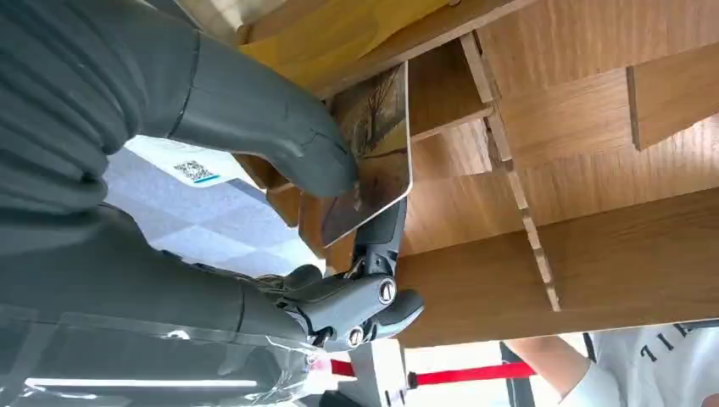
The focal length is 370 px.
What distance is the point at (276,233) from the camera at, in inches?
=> It's 91.8 inches away.
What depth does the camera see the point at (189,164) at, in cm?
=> Approximately 23.8 centimetres.
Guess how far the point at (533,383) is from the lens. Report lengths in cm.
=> I'd estimate 293.1 centimetres.
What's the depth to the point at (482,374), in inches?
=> 52.5 inches or so.
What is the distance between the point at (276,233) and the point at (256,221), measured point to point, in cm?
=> About 19.0 centimetres.
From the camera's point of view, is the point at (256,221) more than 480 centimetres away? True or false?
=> false
